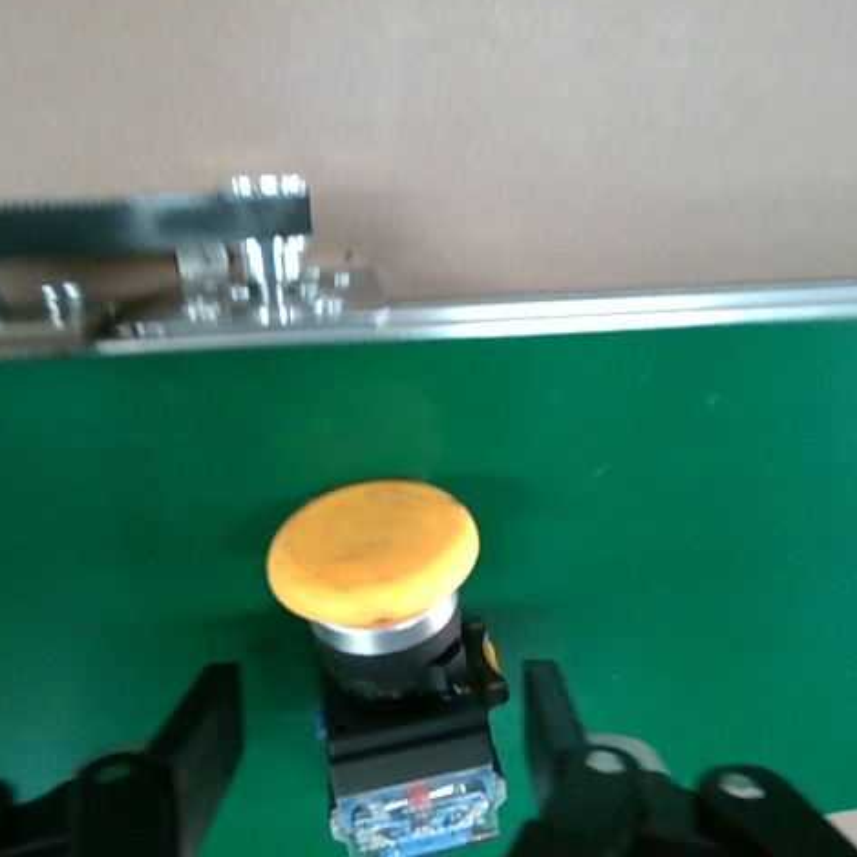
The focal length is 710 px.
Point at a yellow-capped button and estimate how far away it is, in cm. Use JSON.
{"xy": [371, 554], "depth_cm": 13.5}
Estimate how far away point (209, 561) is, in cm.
14.7
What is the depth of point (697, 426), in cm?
15.1
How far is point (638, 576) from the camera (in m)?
0.16
